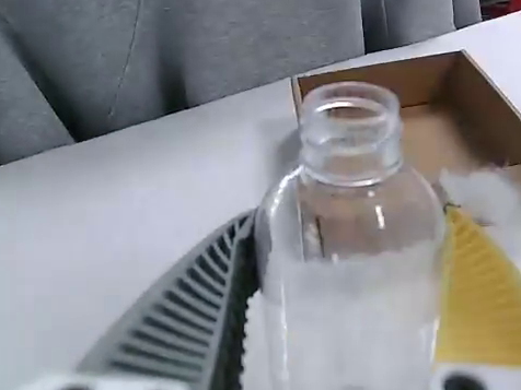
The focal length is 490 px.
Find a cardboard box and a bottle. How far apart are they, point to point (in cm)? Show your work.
Cardboard box: at (463, 127), depth ≈ 45.5 cm
Bottle: at (351, 225), depth ≈ 11.0 cm
Difference across the image ≈ 13.2 cm
Depth difference = 45.5 - 11.0 = 34.5 cm
Distance = sqrt(difference across the image^2 + depth difference^2) = sqrt(13.2^2 + 34.5^2) = 36.9 cm
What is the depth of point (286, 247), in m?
0.11
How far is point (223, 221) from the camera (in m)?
0.39
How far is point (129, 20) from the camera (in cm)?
43.8
